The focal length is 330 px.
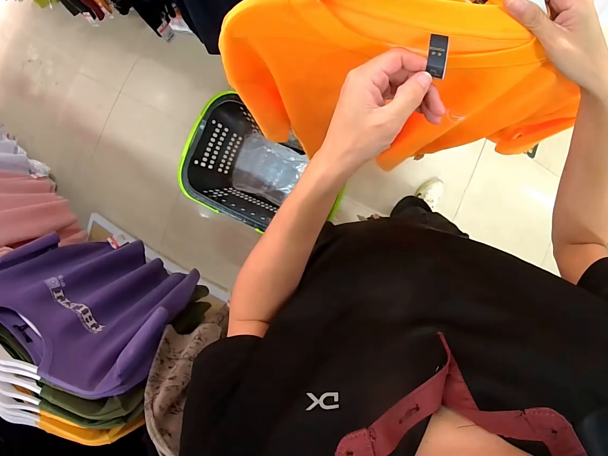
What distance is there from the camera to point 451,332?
0.24 metres

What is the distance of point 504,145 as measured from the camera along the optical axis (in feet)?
1.51

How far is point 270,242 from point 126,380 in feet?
1.53

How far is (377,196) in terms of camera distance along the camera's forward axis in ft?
4.95

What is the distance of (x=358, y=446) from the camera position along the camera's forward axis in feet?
0.49

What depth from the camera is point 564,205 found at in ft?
0.97

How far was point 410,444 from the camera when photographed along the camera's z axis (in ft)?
0.53

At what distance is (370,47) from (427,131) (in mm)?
321

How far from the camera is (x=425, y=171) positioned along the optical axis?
1483mm

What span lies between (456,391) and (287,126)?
47.1 cm

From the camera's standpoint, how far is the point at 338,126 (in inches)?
10.41

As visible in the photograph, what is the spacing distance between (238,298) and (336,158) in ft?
0.68

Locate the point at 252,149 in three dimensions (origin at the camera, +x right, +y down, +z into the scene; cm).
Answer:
(-23.9, -34.9, 144.9)

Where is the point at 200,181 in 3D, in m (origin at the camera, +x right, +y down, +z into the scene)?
(-0.380, -0.162, 1.146)

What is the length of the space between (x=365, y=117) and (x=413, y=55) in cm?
6.7

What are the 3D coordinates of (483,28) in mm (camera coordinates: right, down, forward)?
(138, -163, 200)

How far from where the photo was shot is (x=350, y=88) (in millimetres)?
242
